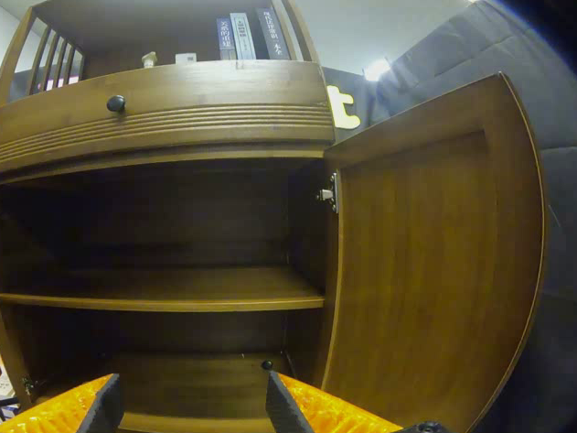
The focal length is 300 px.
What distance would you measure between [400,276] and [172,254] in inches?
24.24

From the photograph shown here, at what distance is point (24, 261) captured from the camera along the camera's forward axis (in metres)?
0.391

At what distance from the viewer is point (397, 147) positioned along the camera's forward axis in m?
0.241

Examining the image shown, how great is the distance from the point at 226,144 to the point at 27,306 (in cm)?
51.6

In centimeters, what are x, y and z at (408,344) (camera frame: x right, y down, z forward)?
(11.2, 11.4, 21.6)

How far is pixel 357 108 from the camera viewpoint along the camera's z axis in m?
1.322

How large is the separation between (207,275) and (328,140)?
0.379 meters

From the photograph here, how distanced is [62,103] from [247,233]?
547mm

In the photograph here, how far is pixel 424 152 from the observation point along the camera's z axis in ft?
0.679

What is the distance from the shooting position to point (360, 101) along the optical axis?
4.368ft

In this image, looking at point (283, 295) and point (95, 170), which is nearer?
point (95, 170)

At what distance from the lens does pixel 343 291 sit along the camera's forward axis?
35.7 centimetres

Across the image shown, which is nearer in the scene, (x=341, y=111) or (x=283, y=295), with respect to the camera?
(x=283, y=295)

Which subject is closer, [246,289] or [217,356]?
[246,289]

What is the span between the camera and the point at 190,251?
0.717 m

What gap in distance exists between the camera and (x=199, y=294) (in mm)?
415

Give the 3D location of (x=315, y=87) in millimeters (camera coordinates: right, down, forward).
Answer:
(52, -205, 382)
